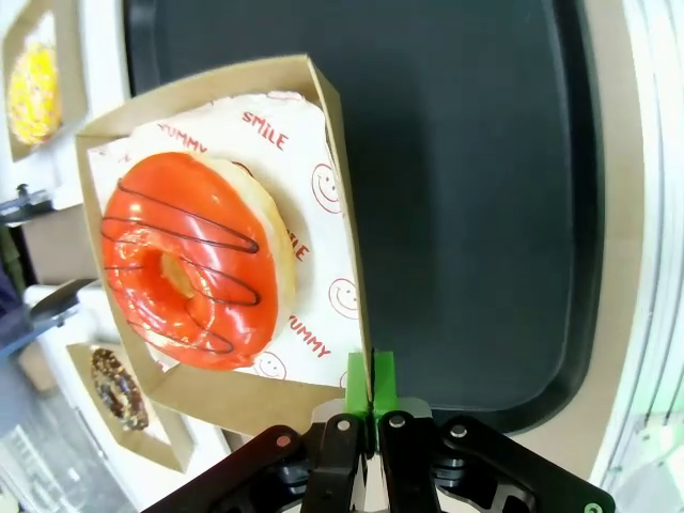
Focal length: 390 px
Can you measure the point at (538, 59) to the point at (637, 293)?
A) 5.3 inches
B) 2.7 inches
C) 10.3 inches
A
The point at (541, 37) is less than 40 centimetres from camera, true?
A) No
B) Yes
B
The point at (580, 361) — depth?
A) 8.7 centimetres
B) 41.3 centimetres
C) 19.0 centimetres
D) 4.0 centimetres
C
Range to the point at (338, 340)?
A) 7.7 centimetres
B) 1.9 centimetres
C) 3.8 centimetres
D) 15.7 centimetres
D
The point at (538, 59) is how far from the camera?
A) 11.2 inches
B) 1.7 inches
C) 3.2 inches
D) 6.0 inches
D
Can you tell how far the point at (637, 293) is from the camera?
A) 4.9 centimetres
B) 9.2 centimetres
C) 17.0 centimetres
C
